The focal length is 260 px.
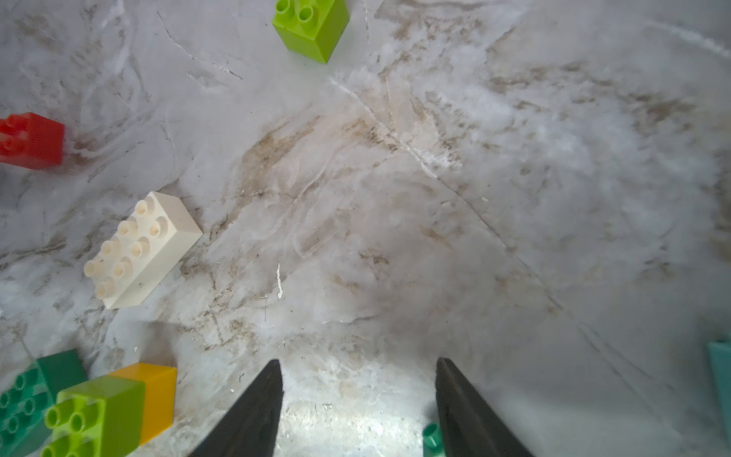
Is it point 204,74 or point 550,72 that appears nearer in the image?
point 550,72

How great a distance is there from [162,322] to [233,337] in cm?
5.4

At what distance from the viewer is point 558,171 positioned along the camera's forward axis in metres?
0.124

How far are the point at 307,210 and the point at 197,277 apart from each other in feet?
0.271

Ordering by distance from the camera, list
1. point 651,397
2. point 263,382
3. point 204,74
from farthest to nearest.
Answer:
point 204,74
point 651,397
point 263,382

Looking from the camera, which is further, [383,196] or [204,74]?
[204,74]

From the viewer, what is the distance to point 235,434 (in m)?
0.063

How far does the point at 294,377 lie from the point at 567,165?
0.567ft

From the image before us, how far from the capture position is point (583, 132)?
123 millimetres

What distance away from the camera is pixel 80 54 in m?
0.212

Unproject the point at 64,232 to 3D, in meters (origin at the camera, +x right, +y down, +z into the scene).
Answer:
(-0.224, 0.004, 0.194)

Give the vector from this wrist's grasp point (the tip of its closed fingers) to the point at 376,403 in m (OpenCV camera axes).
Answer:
(0.008, 0.033, 0.035)

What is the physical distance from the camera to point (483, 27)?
0.139 m

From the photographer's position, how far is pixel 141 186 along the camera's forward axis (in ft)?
0.595

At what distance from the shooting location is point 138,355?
16.6 cm

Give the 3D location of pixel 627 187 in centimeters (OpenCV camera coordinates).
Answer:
(12.2, -1.7, 11.7)

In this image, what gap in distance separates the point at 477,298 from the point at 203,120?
0.199m

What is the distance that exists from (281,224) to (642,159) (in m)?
0.181

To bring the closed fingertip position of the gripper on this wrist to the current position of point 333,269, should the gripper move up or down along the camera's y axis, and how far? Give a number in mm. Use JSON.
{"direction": "up", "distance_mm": 29}

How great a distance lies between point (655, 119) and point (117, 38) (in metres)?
0.352

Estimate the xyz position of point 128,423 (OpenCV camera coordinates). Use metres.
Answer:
(-0.119, 0.094, 0.131)

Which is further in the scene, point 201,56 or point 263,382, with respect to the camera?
point 201,56

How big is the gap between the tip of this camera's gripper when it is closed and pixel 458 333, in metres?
0.056

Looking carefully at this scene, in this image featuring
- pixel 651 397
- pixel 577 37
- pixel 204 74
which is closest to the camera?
pixel 651 397

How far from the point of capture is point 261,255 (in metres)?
0.154

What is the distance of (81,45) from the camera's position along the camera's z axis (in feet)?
0.699

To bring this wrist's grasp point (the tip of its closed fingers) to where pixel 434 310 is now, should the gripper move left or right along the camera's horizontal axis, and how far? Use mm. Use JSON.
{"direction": "right", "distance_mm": 37}
